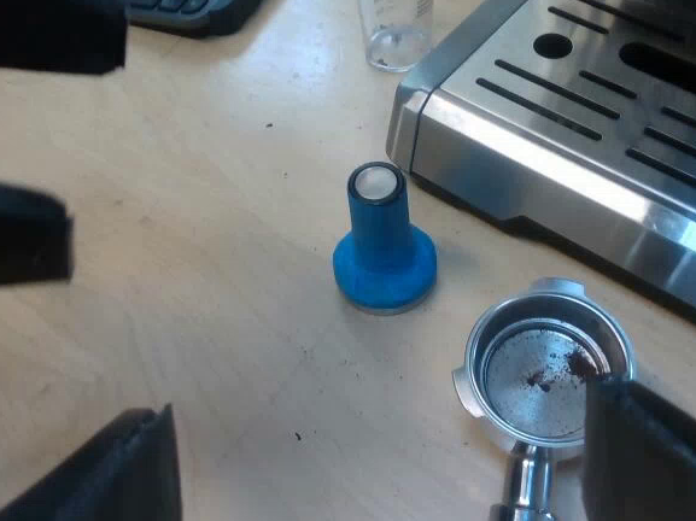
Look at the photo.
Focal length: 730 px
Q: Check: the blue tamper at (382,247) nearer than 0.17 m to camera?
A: no
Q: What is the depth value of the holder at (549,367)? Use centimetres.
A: 28.1 cm
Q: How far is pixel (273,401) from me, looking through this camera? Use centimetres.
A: 33.4 cm
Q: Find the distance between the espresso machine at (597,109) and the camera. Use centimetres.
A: 34.2 cm
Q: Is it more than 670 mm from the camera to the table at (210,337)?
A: no
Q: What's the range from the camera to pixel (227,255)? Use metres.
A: 0.383 m
